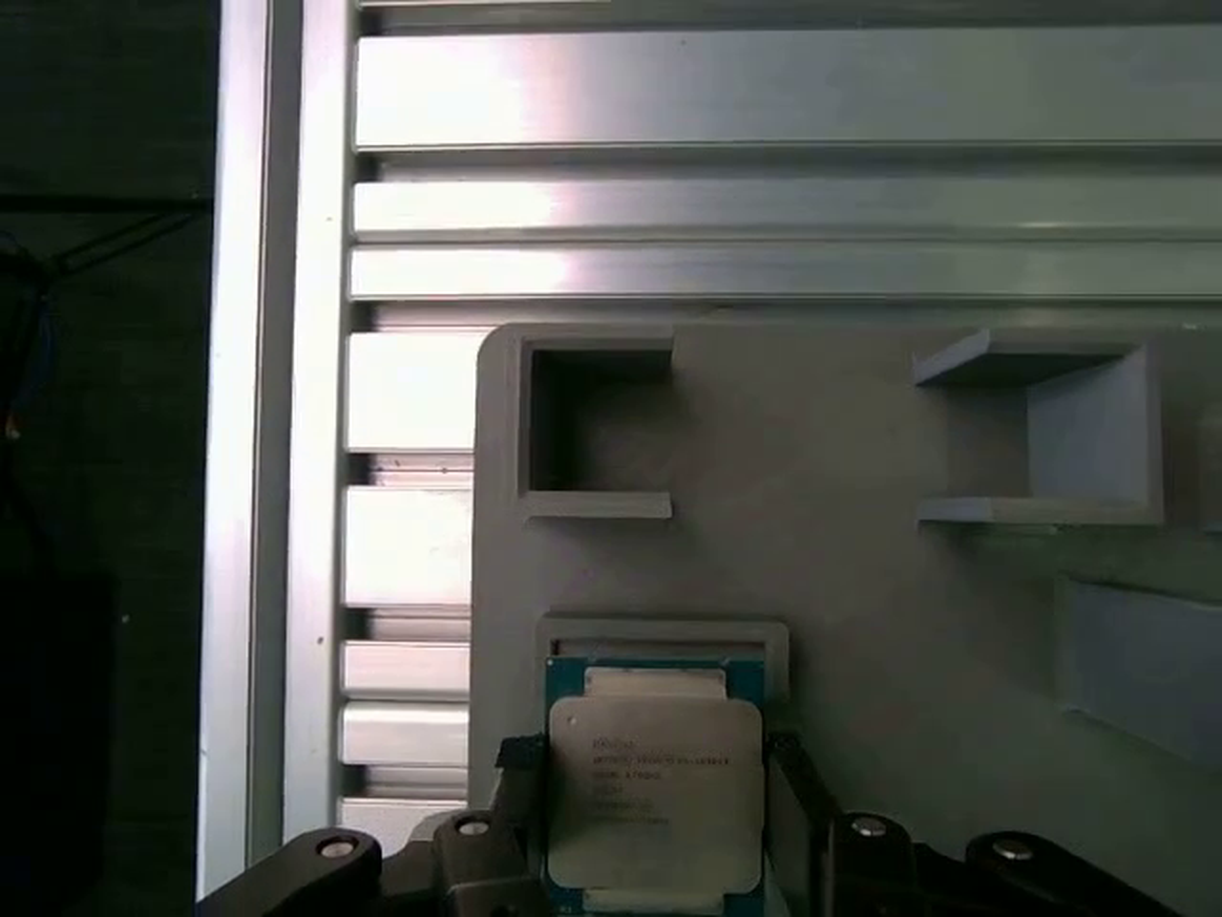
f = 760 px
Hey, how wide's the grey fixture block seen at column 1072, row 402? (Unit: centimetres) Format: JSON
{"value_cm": 5}
